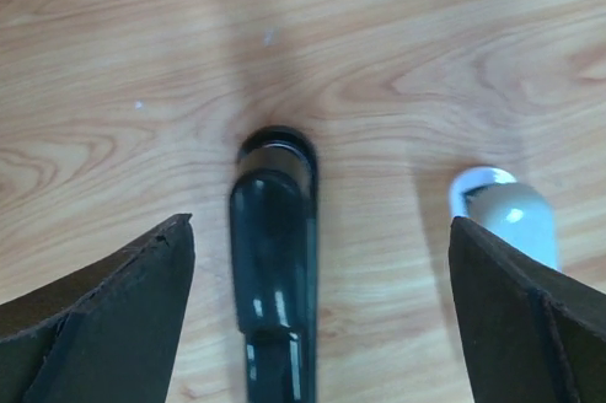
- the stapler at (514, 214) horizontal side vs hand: Right.
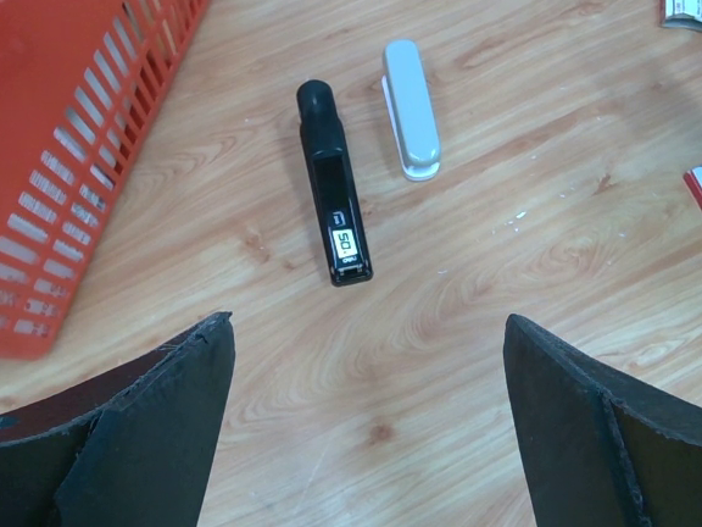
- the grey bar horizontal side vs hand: Right.
